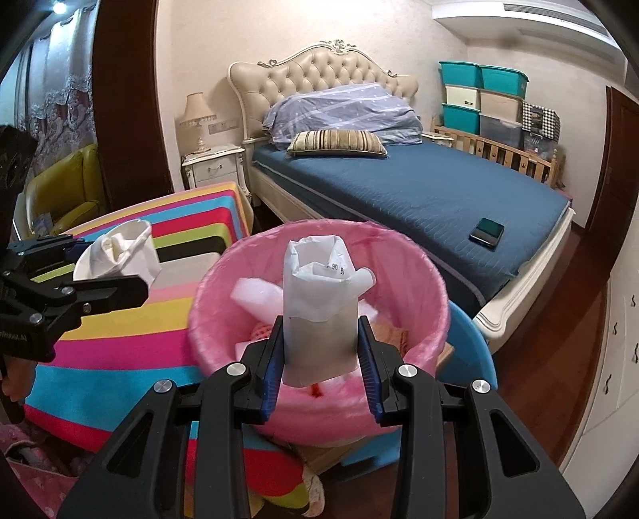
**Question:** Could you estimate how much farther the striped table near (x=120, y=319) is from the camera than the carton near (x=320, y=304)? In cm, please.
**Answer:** roughly 11.9 cm

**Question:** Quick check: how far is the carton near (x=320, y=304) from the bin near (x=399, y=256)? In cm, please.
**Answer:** roughly 19.9 cm

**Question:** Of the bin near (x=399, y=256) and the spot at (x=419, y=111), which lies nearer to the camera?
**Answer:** the bin near (x=399, y=256)

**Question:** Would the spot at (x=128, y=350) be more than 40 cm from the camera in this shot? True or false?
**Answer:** false

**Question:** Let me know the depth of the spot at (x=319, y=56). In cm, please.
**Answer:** roughly 160.9 cm

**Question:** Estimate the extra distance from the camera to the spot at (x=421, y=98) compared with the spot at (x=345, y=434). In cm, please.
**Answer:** roughly 226.0 cm

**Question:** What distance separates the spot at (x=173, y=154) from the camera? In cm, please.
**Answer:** roughly 128.4 cm

